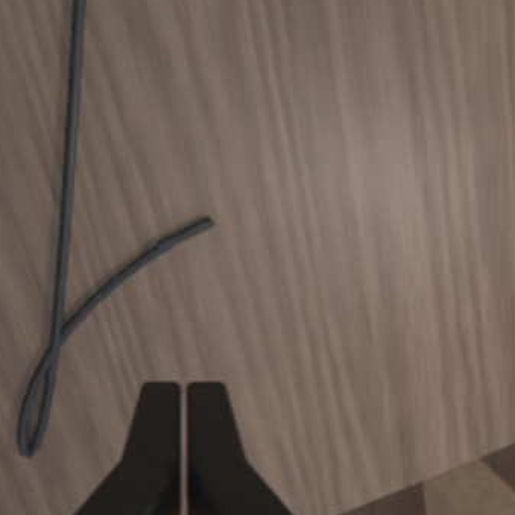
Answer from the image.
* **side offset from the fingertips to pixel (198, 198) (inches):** 0.4 right
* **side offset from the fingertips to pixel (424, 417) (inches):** 7.7 right
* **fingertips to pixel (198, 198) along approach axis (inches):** 10.0
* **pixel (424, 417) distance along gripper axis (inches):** 12.4
